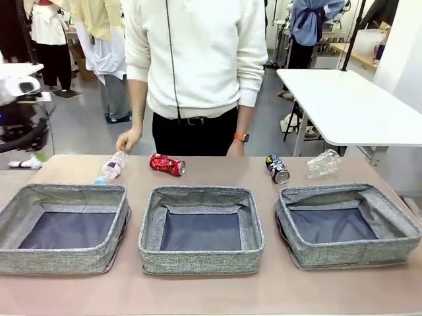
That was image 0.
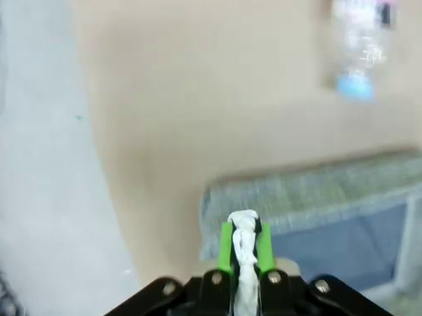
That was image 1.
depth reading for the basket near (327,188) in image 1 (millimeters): 250
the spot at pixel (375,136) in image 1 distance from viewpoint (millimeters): 291
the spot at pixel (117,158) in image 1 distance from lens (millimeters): 292
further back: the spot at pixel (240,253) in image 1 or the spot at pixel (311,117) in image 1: spot at pixel (311,117) in image 1
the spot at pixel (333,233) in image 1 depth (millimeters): 318
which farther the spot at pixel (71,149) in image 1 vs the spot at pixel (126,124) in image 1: spot at pixel (71,149) in image 1
